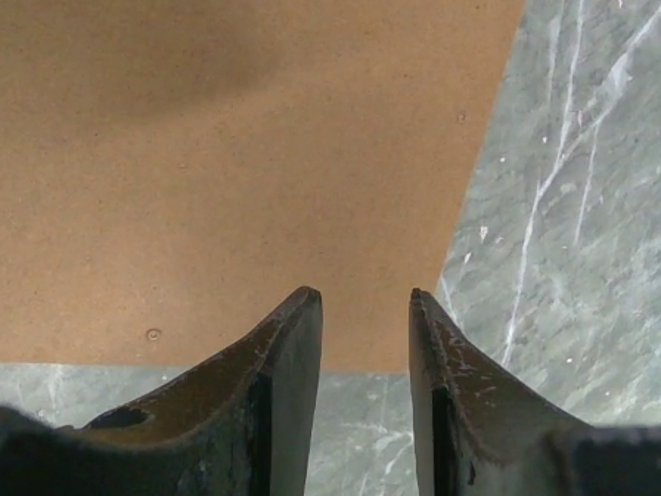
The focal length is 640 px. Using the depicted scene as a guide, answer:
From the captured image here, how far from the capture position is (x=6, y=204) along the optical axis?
0.208 meters

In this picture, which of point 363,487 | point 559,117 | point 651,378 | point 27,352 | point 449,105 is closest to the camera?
point 27,352

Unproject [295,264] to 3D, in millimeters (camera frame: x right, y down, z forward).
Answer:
(-13, 6, 251)

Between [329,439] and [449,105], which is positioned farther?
[329,439]

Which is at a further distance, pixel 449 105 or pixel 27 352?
pixel 449 105

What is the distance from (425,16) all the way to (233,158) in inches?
3.47

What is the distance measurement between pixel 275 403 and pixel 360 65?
0.166m

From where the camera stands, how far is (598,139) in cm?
28.4

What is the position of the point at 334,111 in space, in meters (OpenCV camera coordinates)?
(0.002, -0.050, 0.233)

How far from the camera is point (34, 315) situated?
0.224 meters

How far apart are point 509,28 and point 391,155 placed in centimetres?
6.9

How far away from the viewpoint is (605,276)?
318 millimetres

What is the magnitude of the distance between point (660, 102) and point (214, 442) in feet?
0.962

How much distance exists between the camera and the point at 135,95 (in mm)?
209

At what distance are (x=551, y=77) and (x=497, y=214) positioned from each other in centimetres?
6.3

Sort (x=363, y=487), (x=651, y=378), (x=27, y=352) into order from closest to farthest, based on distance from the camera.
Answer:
(x=27, y=352)
(x=363, y=487)
(x=651, y=378)

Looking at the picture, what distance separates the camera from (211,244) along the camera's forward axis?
23.6cm

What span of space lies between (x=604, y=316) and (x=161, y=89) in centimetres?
24.9

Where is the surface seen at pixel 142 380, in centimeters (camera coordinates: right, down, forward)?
(-6.9, 4.9, 24.7)

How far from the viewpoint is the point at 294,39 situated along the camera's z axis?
21.9 centimetres

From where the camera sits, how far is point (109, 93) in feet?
0.677

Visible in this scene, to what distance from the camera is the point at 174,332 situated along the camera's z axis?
244 mm

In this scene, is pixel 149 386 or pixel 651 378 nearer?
pixel 149 386
